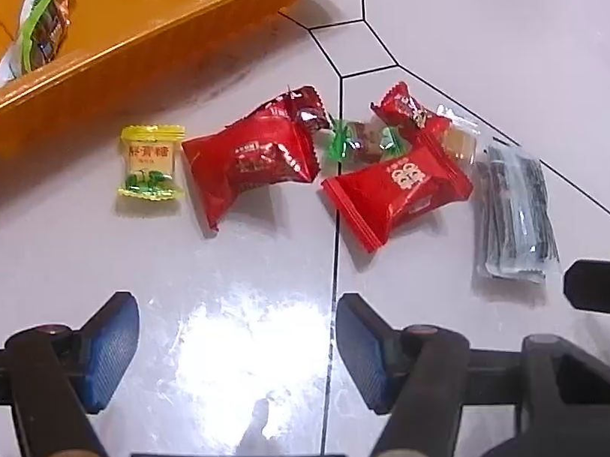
**Question:** Sweeping the yellow candy at 150,171 farther from the big red packet at 253,157: fingers go on which side of the yellow candy at 150,171, left or right, in the camera view?
A. right
B. left
**Answer:** A

**Question:** Measuring each object's horizontal distance from the right edge of the image, which is farther, the big red packet at 253,157 or the flat red packet at 396,184?
A. the flat red packet
B. the big red packet
**Answer:** B

**Question:** From the camera's angle, does the yellow candy at 150,171 head right if it's pushed at the green-white packet at 43,20?
A. no
B. yes
**Answer:** A

**Question:** Suppose the image is rotated 180 degrees. Which of the green-white packet at 43,20 or the yellow candy at 150,171 would end up nearer the top edge?
A. the green-white packet
B. the yellow candy
**Answer:** B

**Question:** Coming at the green-white packet at 43,20 from the side opposite the flat red packet at 396,184: is that the left or right in the camera image?
A. right
B. left
**Answer:** B

